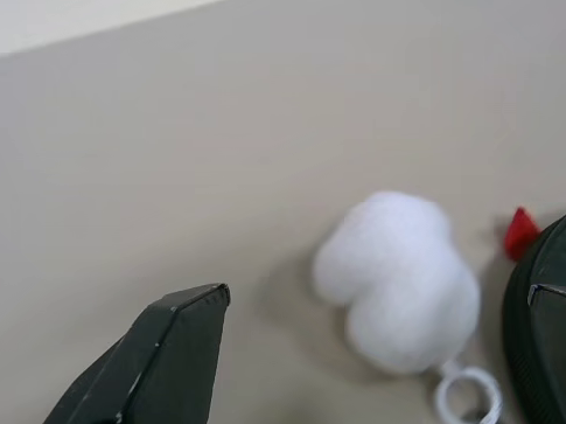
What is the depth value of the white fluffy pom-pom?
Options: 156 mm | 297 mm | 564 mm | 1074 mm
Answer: 156 mm
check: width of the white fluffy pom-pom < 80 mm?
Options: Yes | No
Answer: Yes
